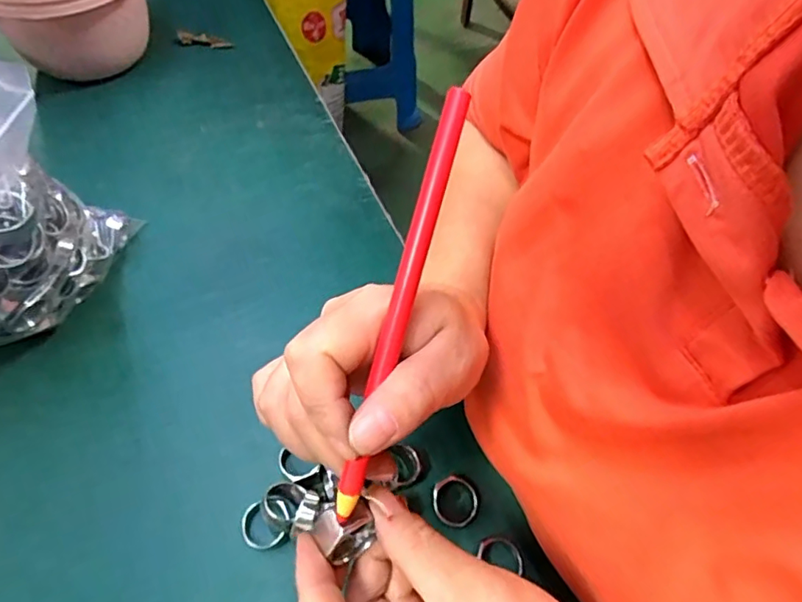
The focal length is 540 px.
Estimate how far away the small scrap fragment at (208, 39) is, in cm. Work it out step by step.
Edges: (176, 37), (233, 45)
Actual size parallel to the image plane: about 5.5 cm
Apparent size = sqrt((233 - 176)^2 + (45 - 37)^2) = 58 px
Depth = focal length * actual size / apparent size = 540 * 5.5 / 58 = 51.2 cm
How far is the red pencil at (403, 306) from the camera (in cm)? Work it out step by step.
Edges: (461, 87), (342, 521)
Actual size parallel to the image plane: about 16.7 cm
Apparent size = sqrt((461 - 342)^2 + (521 - 87)^2) = 450 px
Depth = focal length * actual size / apparent size = 540 * 16.7 / 450 = 20.0 cm
